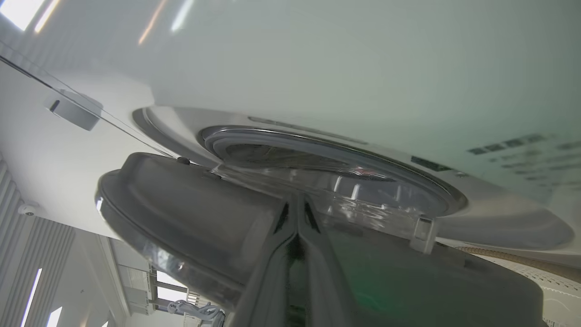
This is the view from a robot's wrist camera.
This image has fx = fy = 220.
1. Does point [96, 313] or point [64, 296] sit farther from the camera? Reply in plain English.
Point [96, 313] is farther.
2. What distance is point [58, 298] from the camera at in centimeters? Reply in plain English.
It's about 202 cm away.
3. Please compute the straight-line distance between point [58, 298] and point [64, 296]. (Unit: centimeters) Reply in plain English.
Roughly 7 cm.
